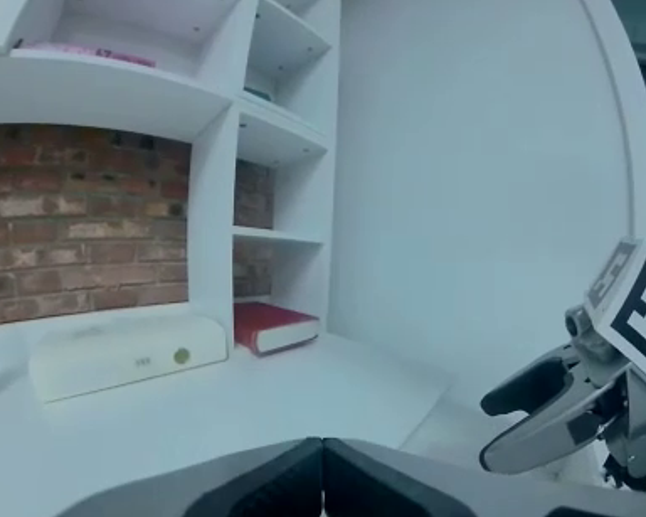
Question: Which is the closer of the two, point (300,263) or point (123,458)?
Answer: Point (123,458).

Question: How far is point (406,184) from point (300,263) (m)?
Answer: ~0.456 m.

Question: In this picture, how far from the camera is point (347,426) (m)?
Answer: ~0.269 m.

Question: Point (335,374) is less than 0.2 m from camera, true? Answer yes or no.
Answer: No.

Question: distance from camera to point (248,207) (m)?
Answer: ~0.847 m.

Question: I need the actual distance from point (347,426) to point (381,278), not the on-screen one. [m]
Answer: ~0.673 m.

